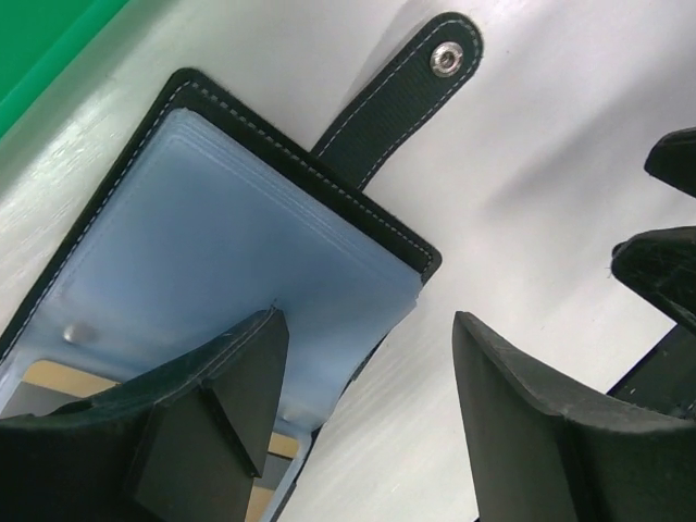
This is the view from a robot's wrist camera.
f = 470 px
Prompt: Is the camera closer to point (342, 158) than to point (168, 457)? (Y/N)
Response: N.

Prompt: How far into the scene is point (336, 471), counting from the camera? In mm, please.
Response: About 191mm.

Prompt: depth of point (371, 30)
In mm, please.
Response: About 136mm.

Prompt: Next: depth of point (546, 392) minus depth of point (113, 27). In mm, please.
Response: About -35mm.

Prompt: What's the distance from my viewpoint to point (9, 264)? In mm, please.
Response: About 125mm.

